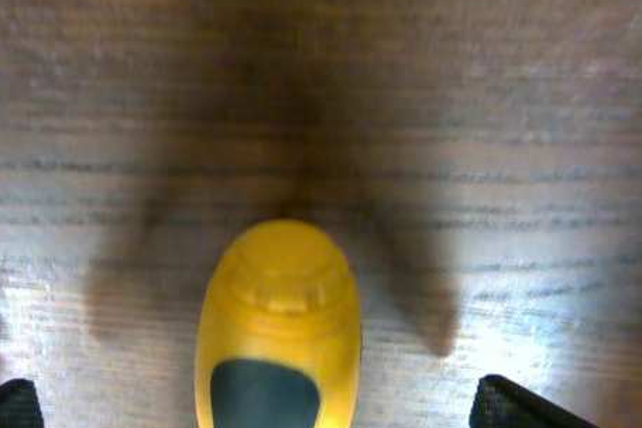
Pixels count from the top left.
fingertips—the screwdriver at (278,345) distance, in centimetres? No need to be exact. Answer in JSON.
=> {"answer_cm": 3}
